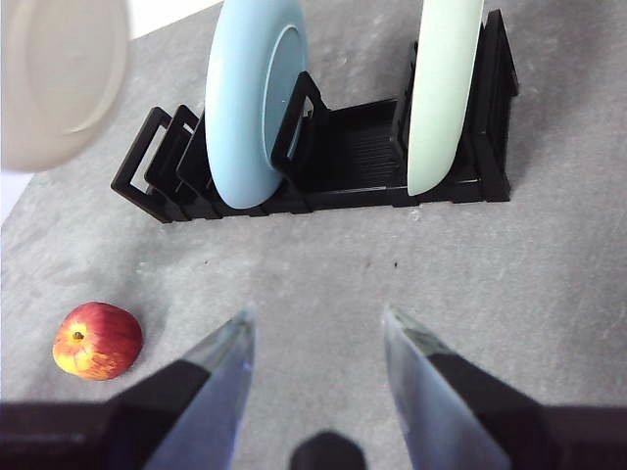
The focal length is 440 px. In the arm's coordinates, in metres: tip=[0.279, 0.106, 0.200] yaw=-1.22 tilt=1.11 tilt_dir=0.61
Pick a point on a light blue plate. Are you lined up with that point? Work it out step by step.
Light blue plate: pixel (258, 59)
Spot straight below the gripper: (460, 453)
Offset right in the image ≈ -0.058 m
Offset up in the image ≈ 0.220 m
Image right, in the arm's axes = (cos(yaw), sin(yaw)) = (cos(-1.22), sin(-1.22)) = (0.344, -0.939)
Image up, in the arm's axes = (-sin(yaw), cos(yaw)) = (0.939, 0.344)
Move = offset right × image right + offset up × image up = -0.058 × (0.344, -0.939) + 0.220 × (0.939, 0.344) = (0.187, 0.130) m
Goal = tip + move = (0.279, 0.106) + (0.187, 0.130) = (0.466, 0.236) m
Length of the move = √(0.187² + 0.130²) = 0.228 m
Lined up (within 0.02 m)? 0.228 ≥ 0.02, so no
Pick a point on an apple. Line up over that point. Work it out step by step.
Apple: pixel (96, 345)
Spot straight below the gripper: (460, 453)
Offset right in the image ≈ -0.298 m
Offset up in the image ≈ 0.110 m
Image right, in the arm's axes = (cos(yaw), sin(yaw)) = (cos(-1.22), sin(-1.22)) = (0.344, -0.939)
Image up, in the arm's axes = (-sin(yaw), cos(yaw)) = (0.939, 0.344)
Move = offset right × image right + offset up × image up = -0.298 × (0.344, -0.939) + 0.110 × (0.939, 0.344) = (0.001, 0.318) m
Goal = tip + move = (0.279, 0.106) + (0.001, 0.318) = (0.280, 0.424) m
Length of the move = √(0.001² + 0.318²) = 0.318 m
Lined up before the move (within 0.02 m)? 0.318 ≥ 0.02, so no
